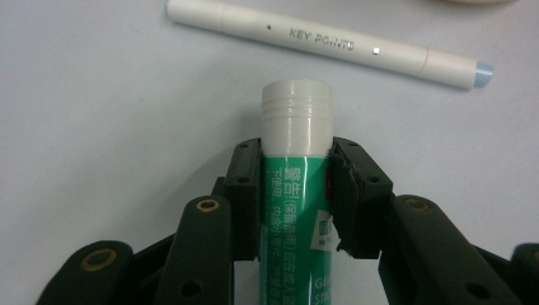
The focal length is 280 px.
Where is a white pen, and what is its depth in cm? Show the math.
Position in the image: (432, 65)
Endpoints: (326, 55), (332, 27)
Apparent span = sqrt((332 - 326)^2 + (55 - 27)^2) = 29 px
Real span ≈ 1.2 cm
Distance = focal length * real span / apparent span = 280 * 1.2 / 29 = 11.6 cm
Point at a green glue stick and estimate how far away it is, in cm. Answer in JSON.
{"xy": [296, 137], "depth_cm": 8.4}
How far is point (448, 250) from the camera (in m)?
0.054
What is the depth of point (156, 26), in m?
0.138
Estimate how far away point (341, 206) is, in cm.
8.2
